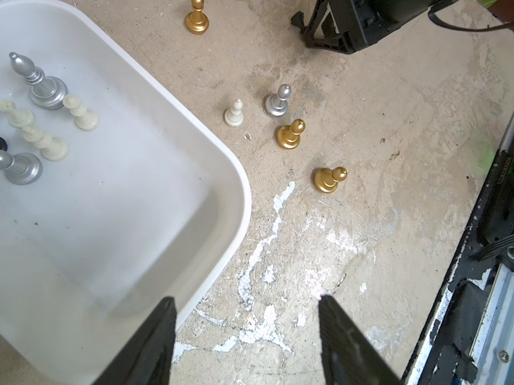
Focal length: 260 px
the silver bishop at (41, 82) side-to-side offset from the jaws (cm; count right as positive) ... -17.5
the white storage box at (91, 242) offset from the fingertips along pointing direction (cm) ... 10.4
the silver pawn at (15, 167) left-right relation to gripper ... left
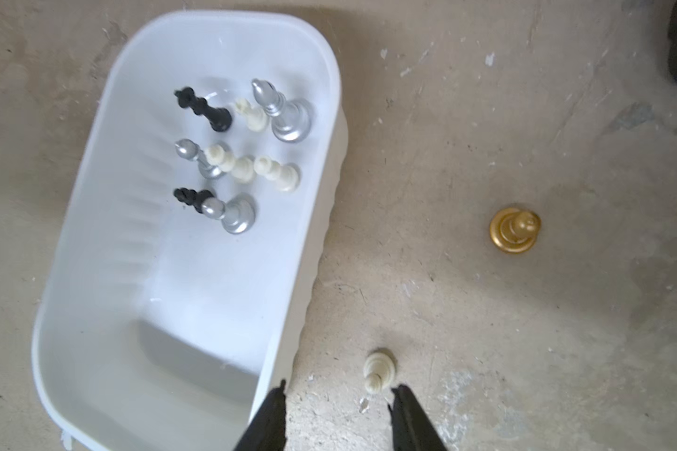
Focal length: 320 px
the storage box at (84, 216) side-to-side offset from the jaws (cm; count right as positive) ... -16.9
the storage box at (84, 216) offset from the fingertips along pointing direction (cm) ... 12.4
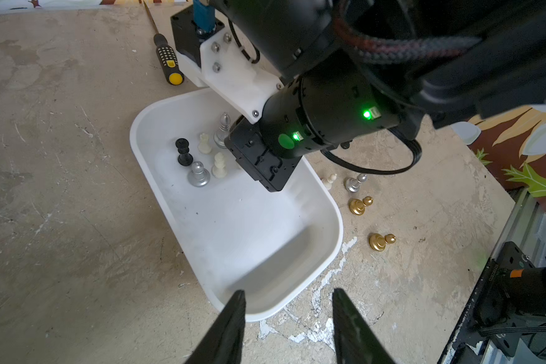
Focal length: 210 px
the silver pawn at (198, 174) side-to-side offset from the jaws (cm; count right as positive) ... -11.9
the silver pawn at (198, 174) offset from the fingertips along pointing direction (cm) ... 18.2
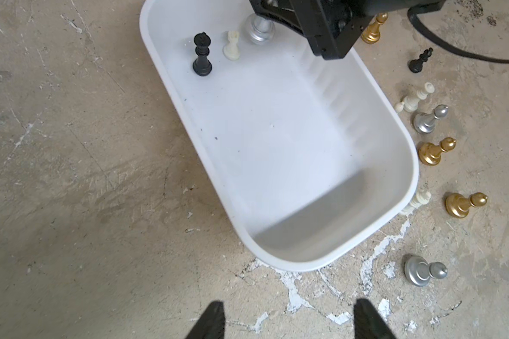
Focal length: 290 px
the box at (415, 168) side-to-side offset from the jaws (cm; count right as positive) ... 10.1
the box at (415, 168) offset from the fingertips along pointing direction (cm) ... 14.4
